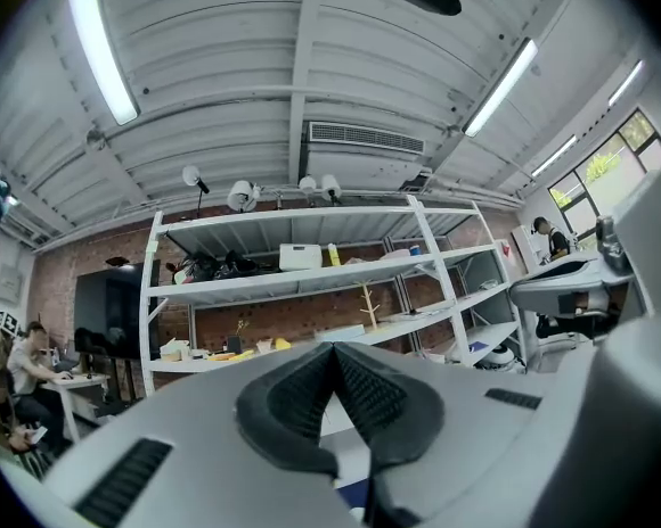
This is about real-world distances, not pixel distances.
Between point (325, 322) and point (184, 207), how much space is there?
195.5cm

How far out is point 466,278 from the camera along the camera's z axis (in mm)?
1806

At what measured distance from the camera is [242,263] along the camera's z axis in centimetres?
85.6

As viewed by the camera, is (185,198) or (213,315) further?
(185,198)

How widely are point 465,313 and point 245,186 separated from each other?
264.4 cm

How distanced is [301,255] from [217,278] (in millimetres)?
503

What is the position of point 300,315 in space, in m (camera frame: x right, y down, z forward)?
(-0.264, 0.454, 1.460)

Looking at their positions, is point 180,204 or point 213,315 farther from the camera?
point 180,204

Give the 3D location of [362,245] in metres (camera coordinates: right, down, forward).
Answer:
(0.342, -0.198, 1.784)

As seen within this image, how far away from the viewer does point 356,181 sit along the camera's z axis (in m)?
1.815

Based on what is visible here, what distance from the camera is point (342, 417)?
2.470ft

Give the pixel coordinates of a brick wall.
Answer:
(275, 326)

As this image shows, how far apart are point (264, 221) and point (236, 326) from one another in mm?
919

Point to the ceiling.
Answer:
[309, 73]

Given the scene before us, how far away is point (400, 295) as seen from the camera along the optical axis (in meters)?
1.635

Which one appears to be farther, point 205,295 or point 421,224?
point 421,224

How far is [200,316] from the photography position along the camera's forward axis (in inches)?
49.41

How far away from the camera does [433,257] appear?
1142 millimetres

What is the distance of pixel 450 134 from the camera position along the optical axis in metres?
1.196
